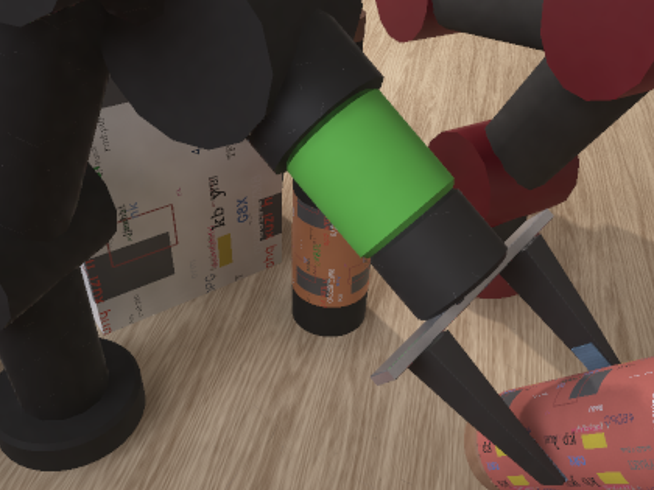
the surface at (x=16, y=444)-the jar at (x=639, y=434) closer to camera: The jar at (x=639, y=434)
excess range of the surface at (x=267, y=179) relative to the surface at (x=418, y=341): 356 mm
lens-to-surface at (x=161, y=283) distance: 635 mm
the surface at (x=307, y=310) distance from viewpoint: 624 mm
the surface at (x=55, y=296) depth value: 441 mm
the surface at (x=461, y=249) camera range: 294 mm
